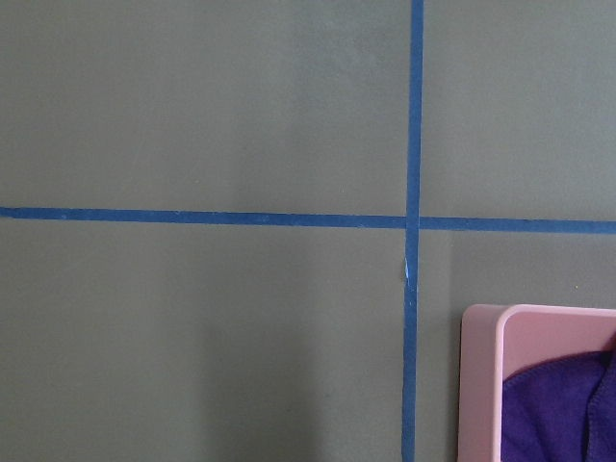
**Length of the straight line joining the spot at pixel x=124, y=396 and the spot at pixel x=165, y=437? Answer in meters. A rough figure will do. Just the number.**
0.05

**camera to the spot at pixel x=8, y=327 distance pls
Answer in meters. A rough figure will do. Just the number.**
0.37

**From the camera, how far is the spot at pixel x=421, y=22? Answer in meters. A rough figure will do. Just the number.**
0.37

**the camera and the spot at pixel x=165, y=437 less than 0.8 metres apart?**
Yep.

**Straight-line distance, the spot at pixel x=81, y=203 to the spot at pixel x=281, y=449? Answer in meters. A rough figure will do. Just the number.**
0.26

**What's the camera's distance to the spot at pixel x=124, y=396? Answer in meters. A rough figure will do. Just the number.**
0.36

